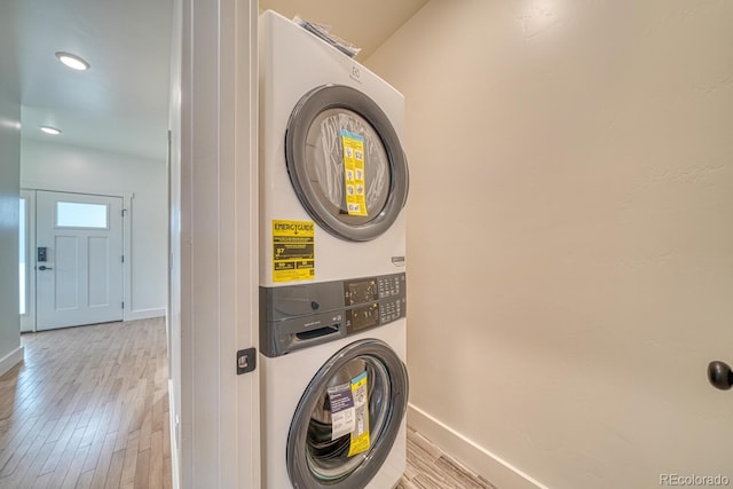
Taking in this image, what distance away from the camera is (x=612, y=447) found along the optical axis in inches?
37.3

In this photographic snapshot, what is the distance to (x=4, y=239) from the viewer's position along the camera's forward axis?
2449 millimetres

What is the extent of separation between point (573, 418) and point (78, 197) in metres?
5.95

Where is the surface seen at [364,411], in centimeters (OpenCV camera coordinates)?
(-1, 62, 98)

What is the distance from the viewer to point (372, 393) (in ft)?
3.62

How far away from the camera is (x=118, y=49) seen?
1.98 metres

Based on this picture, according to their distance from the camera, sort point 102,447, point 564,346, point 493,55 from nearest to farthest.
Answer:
point 564,346 < point 493,55 < point 102,447

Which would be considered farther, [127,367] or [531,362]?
[127,367]

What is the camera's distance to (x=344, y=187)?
891 millimetres

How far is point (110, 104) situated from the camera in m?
2.76

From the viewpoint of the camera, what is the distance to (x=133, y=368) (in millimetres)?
2568

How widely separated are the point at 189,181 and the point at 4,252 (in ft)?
11.4

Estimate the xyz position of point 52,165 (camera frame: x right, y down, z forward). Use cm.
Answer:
(-442, -111, 373)

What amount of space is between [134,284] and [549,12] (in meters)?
5.76

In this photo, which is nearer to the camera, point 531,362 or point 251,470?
point 251,470

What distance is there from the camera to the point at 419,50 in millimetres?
1621

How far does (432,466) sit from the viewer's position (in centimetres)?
135

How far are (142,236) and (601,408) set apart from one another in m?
5.73

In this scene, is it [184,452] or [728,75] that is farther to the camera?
[728,75]

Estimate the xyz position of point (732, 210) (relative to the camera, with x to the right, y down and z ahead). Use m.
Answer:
(1.03, -0.10, 0.75)

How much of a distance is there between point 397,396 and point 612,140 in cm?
125

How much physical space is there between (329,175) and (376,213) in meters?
0.24

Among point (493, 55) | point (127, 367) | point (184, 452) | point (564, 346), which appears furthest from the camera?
point (127, 367)
